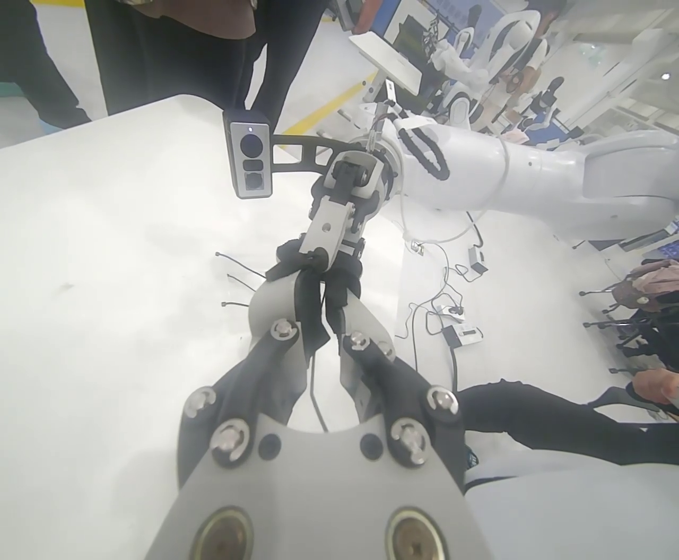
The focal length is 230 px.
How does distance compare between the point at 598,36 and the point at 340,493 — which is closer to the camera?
the point at 340,493

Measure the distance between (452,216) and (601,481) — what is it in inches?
101.81

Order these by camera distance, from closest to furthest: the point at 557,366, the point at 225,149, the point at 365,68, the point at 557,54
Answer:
the point at 225,149 → the point at 557,366 → the point at 365,68 → the point at 557,54

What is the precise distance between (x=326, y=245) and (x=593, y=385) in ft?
10.061

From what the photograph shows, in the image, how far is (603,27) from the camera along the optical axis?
3960mm

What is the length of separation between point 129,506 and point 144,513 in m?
0.014

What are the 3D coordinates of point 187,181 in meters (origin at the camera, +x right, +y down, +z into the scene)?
(-0.231, -0.161, 0.393)

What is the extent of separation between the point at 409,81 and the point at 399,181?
2083mm

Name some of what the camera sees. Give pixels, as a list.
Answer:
- thin black zip tie [313,390]

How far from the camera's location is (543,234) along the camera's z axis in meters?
3.469

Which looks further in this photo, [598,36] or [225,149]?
[598,36]

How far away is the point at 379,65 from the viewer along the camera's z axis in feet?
5.290

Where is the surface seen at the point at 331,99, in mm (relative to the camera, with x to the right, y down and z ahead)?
(51, -1914, 2535)

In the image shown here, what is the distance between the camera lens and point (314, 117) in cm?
214.6

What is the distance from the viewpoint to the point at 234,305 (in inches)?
12.82

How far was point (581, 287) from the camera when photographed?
3.034 m

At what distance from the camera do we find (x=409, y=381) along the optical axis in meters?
0.078

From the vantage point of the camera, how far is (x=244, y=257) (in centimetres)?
36.9
